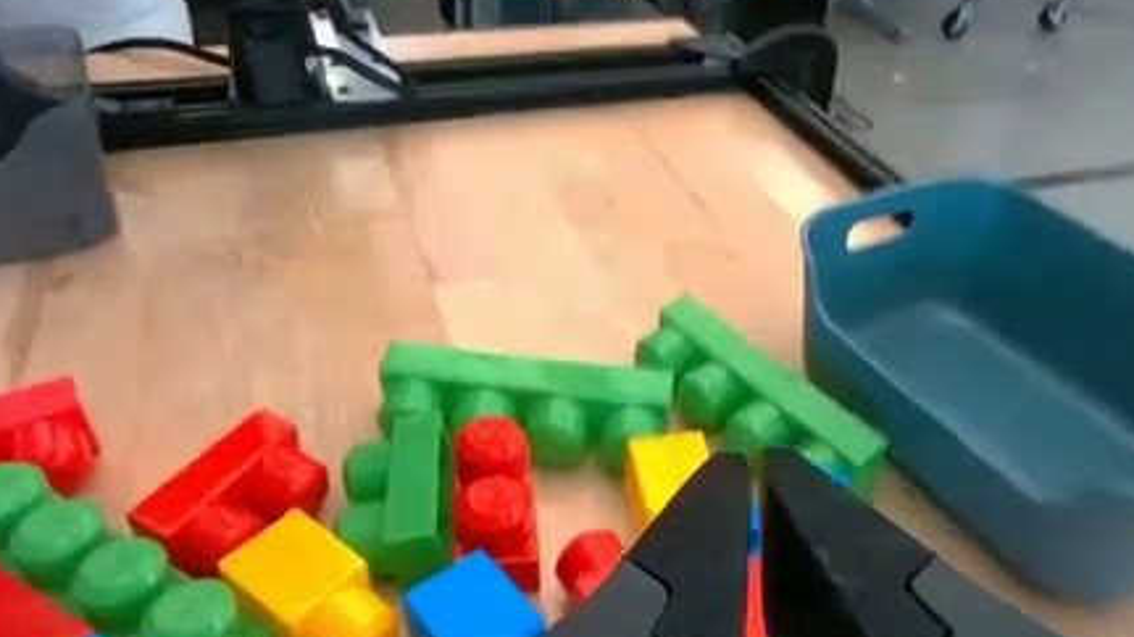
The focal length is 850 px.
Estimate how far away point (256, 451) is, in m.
0.32
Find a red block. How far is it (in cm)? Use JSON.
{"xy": [17, 425], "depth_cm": 32.2}
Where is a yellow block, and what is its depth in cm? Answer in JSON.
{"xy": [298, 575], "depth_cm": 27.9}
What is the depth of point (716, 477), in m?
0.10
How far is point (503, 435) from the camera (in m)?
0.33
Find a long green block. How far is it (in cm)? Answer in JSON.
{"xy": [748, 398], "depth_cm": 37.9}
